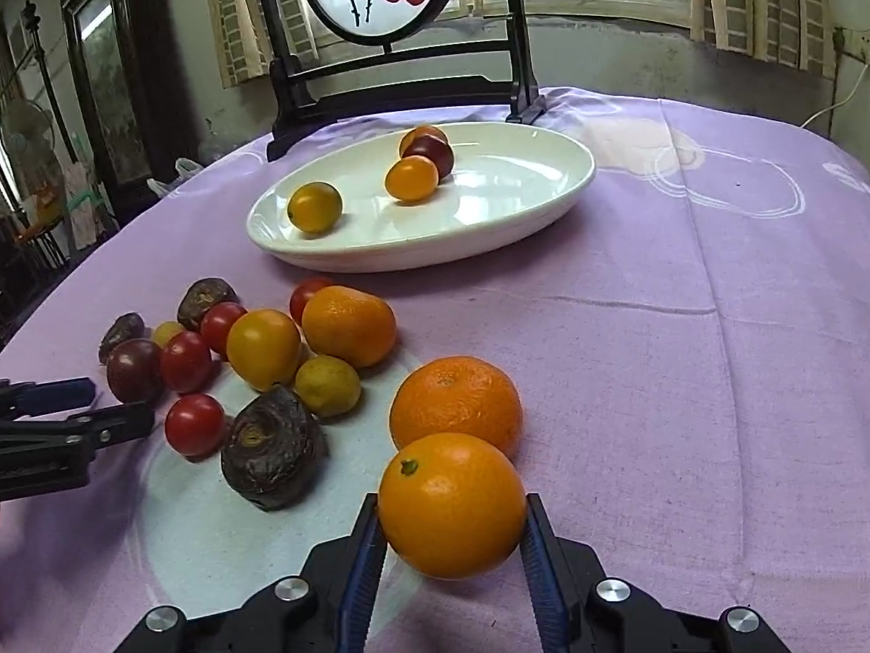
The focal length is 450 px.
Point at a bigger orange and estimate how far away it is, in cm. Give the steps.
Position in the image: (455, 408)
Endpoints: (394, 399), (522, 409)
Apparent size = √((522 - 394)² + (409 - 399)²) = 128 px
Physical size ≈ 4.3 cm
Distance from the camera = focal length × physical size / apparent size = 450 × 4.3 / 128 = 15.1 cm
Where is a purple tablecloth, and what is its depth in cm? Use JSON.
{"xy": [777, 408], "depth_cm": 15.4}
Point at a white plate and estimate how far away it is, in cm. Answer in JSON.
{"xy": [524, 220], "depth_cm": 21.6}
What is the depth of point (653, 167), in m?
0.319
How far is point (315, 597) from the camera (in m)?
0.073
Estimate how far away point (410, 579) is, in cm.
13.6
